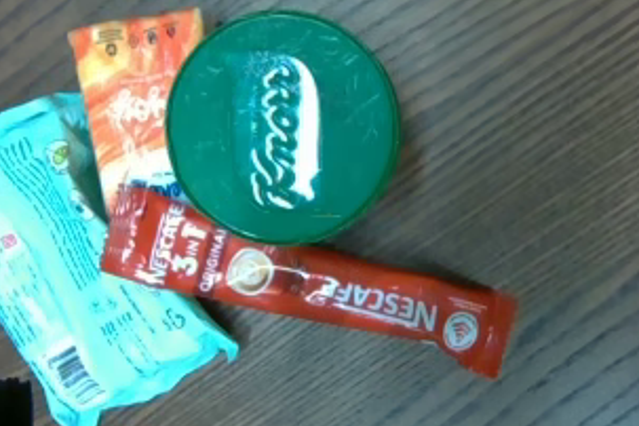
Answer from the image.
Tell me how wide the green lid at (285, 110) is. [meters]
0.066 meters.
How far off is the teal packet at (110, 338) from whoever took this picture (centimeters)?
26.0 centimeters.
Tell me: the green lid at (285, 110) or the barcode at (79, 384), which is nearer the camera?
The green lid.
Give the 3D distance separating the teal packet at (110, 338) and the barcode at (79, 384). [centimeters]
2.4 centimeters.
